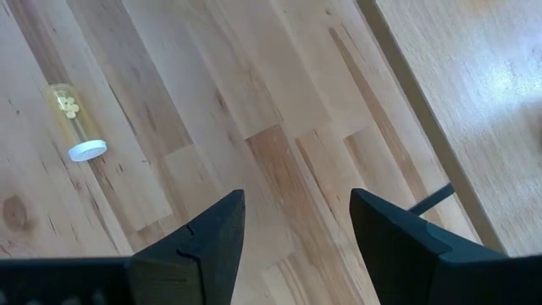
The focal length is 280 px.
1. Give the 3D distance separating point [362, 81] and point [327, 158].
9.6 cm.
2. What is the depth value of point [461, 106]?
14.3 cm.
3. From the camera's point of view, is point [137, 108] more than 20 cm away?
Yep.
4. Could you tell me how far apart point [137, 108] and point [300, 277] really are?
22.2 cm.
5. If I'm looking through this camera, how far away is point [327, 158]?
28.3 cm.
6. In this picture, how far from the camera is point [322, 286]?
26.8 cm.
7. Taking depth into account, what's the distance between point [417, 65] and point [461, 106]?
3.2 cm.
